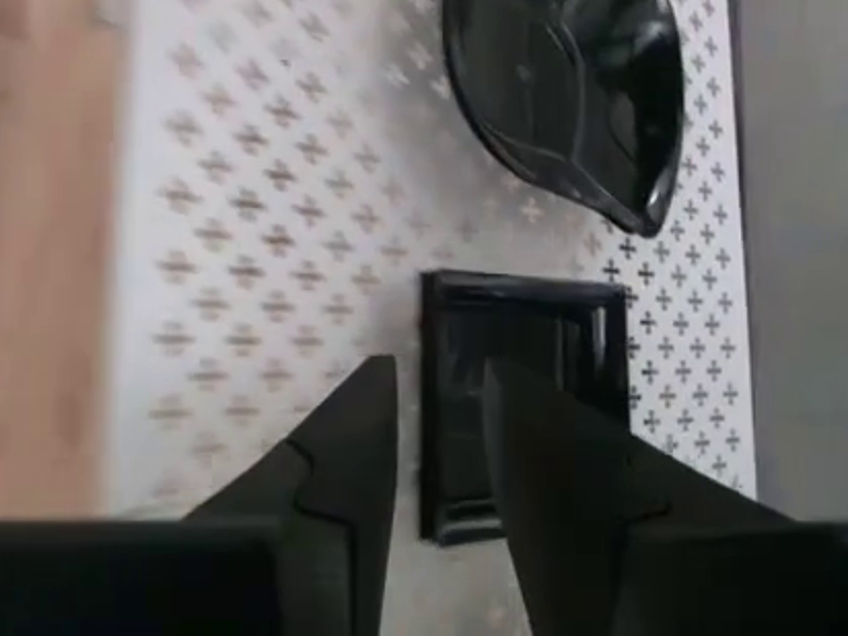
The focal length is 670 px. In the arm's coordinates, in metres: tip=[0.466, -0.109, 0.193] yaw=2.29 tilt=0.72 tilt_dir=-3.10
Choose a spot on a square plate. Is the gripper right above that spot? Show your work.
Square plate: at (460, 400)
Going straight down, the gripper lands at: (300, 386)
Gap right in the picture ≈ 0.041 m
Gap up in the picture ≈ -0.003 m
Picture right, in the arm's axes = (cos(yaw), sin(yaw)) = (cos(2.29), sin(2.29)) = (-0.659, 0.752)
Picture up, in the arm's axes = (-sin(yaw), cos(yaw)) = (-0.752, -0.659)
Move = gap right × picture right + gap up × picture up = 0.041 × (-0.659, 0.752) + (-0.003) × (-0.752, -0.659) = (-0.025, 0.033) m
Target = tip + move = (0.466, -0.109) + (-0.025, 0.033) = (0.441, -0.076) m
Distance to move = √((-0.025)² + 0.033²) = 0.041 m
Lined up (within 0.02 m)? 0.041 ≥ 0.02, so no
